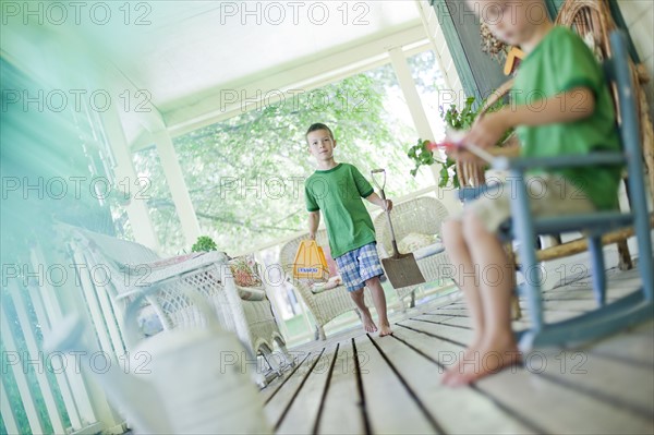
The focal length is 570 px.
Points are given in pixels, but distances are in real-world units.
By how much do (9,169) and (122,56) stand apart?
279 centimetres

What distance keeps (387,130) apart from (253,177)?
200cm

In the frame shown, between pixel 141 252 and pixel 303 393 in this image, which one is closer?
pixel 303 393

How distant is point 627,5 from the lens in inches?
81.0

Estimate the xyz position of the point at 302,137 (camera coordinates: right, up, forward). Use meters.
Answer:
(-0.34, 1.12, 8.00)

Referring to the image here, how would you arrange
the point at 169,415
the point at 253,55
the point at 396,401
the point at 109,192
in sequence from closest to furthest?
the point at 169,415 < the point at 396,401 < the point at 109,192 < the point at 253,55

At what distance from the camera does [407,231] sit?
546 cm

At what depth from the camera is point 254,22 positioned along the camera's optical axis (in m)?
5.49

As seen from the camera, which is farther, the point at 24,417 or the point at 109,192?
the point at 109,192

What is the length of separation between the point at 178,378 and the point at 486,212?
668 millimetres

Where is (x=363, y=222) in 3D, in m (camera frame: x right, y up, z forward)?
(0.22, -0.03, 3.48)

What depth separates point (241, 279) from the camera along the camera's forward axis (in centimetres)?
328

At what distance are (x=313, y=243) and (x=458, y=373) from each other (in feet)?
8.71

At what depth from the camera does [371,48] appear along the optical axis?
22.4 ft

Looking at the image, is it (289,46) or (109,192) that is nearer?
(109,192)

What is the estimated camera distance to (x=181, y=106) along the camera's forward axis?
6.73 metres

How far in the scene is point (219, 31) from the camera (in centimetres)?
540

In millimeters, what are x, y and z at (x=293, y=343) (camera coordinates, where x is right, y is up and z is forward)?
(-385, -1463, 6602)

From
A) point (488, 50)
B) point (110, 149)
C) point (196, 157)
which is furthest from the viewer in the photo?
point (196, 157)

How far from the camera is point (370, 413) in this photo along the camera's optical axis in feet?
4.22

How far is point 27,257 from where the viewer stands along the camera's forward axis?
104 inches

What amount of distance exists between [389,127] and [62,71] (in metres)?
4.57

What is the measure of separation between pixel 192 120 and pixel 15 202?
4291 mm
